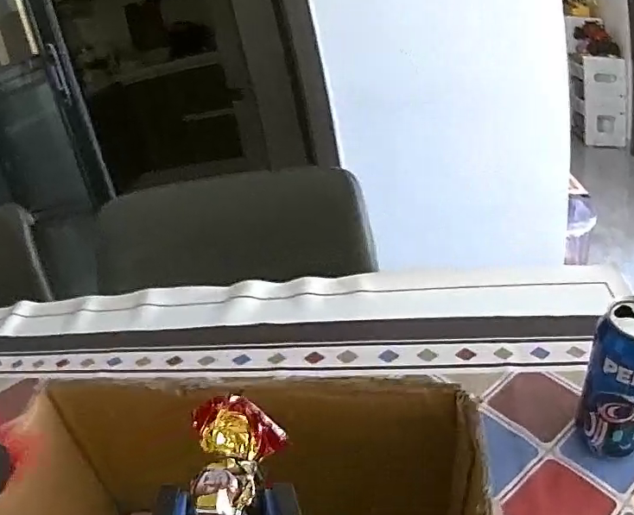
Q1. how far away is pixel (431,128) from the camera in this shot
A1. It's 127 cm away.

Q2. delta depth pixel (354,363) vs pixel (474,439)?
A2. Around 28 cm deeper.

Q3. How far do you reckon pixel (474,439) is from pixel (431,128)?
A3. ~115 cm

Q4. Can you tell if pixel (441,241) is more than 100 cm away from the camera?
A4. Yes.

Q5. Which sits further from the lens, pixel (301,496) or pixel (442,109)?
A5. Pixel (442,109) lies farther out.

Q6. I want to know how far pixel (500,285) is from the camera.
A6. Looks like 57 cm.

Q7. How far does pixel (442,109) sit from pixel (500,285)?
A7. Roughly 78 cm in a straight line.

